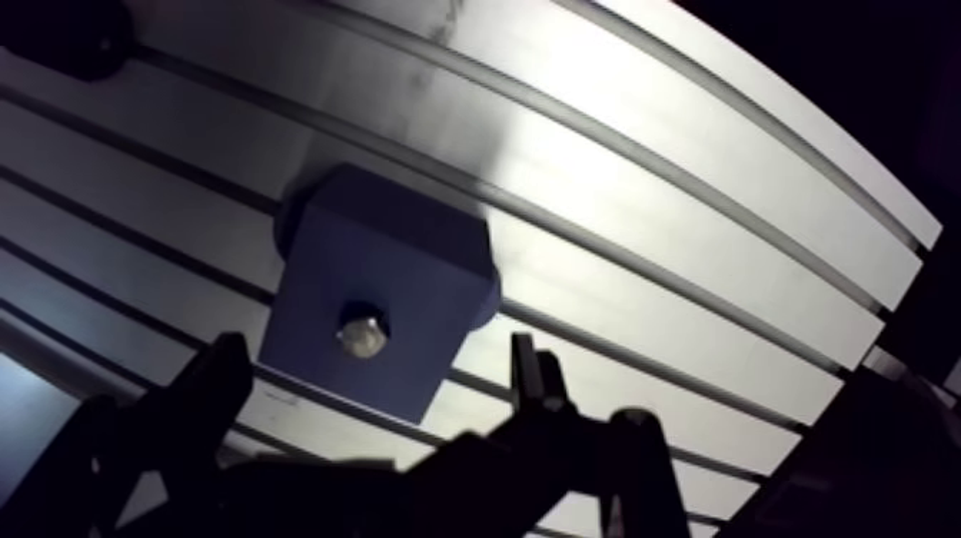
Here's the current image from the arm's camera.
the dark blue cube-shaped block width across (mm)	73
